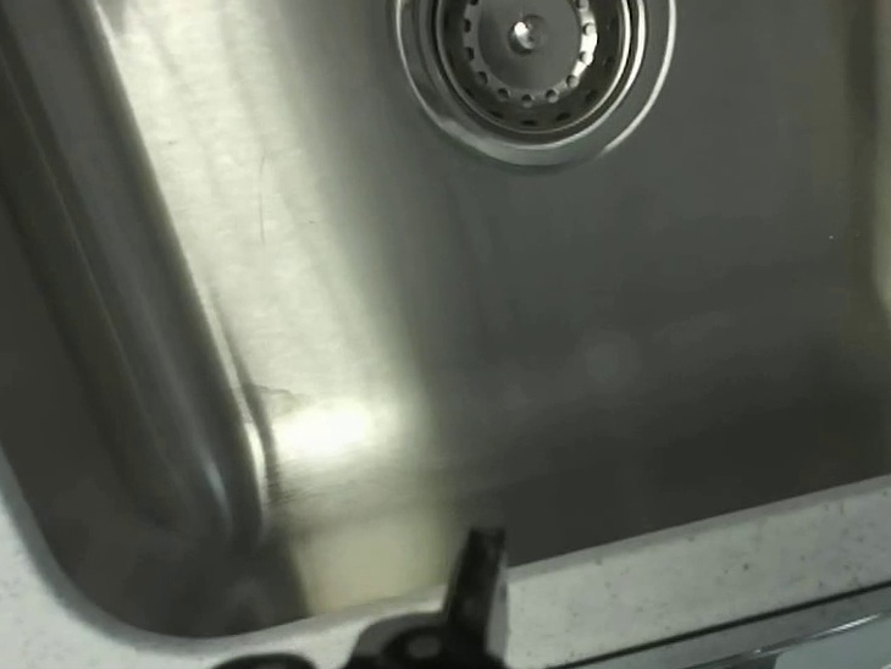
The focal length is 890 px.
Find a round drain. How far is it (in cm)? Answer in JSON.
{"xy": [535, 71], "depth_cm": 38.7}
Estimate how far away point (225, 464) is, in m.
0.38
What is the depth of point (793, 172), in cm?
40.4
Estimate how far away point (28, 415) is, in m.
0.27
